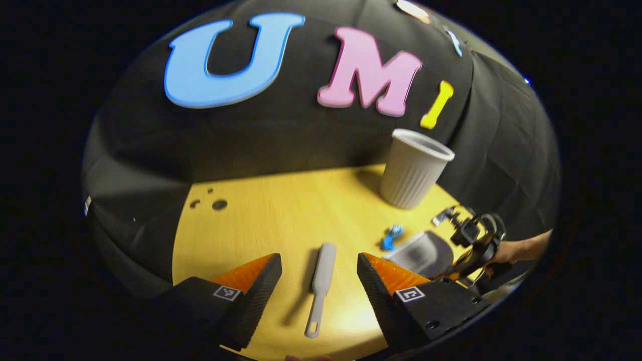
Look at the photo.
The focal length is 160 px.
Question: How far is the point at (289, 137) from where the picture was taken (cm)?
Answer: 41.6

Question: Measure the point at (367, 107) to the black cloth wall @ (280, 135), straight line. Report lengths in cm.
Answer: 27.4

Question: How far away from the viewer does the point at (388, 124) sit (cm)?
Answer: 49.4

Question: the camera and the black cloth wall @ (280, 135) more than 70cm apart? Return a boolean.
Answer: false

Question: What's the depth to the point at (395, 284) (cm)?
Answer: 7.8

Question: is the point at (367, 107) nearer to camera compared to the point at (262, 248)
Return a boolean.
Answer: false

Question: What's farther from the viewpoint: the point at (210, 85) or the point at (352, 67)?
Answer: point at (352, 67)

